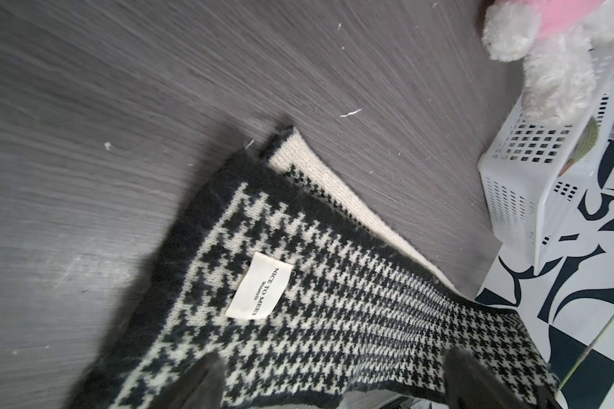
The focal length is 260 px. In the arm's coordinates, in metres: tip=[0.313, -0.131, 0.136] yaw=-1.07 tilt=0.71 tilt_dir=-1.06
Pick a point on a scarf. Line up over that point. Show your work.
Scarf: at (313, 318)
Spot straight below the gripper: (219, 245)
Offset right in the image ≈ 0.070 m
Offset up in the image ≈ -0.102 m
Image right, in the arm's axes = (cos(yaw), sin(yaw)) = (cos(-1.07), sin(-1.07)) = (0.480, -0.877)
Image up, in the arm's axes = (-sin(yaw), cos(yaw)) = (0.877, 0.480)
Move = offset right × image right + offset up × image up = 0.070 × (0.480, -0.877) + (-0.102) × (0.877, 0.480) = (-0.056, -0.110) m
Target = tip + move = (0.313, -0.131) + (-0.056, -0.110) = (0.257, -0.241) m
Length of the move = √((-0.056)² + (-0.110)²) = 0.123 m
Lined up before moving (within 0.02 m)? 0.123 ≥ 0.02, so no
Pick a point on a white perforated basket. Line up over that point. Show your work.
White perforated basket: at (517, 189)
Spot straight below the gripper: (219, 245)
Offset right in the image ≈ 0.379 m
Offset up in the image ≈ -0.037 m (measured parallel to the ground, though from here the point appears above the landing spot)
Image right, in the arm's axes = (cos(yaw), sin(yaw)) = (cos(-1.07), sin(-1.07)) = (0.480, -0.877)
Image up, in the arm's axes = (-sin(yaw), cos(yaw)) = (0.877, 0.480)
Move = offset right × image right + offset up × image up = 0.379 × (0.480, -0.877) + (-0.037) × (0.877, 0.480) = (0.149, -0.350) m
Target = tip + move = (0.313, -0.131) + (0.149, -0.350) = (0.462, -0.481) m
Length of the move = √(0.149² + (-0.350)²) = 0.380 m
Lined up before moving (within 0.02 m)? 0.380 ≥ 0.02, so no
